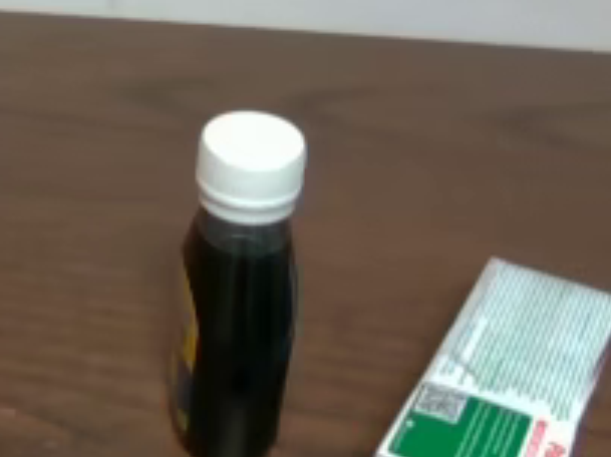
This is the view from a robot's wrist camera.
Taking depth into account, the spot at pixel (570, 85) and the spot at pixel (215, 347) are 36.6 centimetres apart.
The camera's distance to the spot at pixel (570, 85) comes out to 59.2 centimetres.
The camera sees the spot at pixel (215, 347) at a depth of 29.3 centimetres.
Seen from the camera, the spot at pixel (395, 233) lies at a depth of 44.5 centimetres.
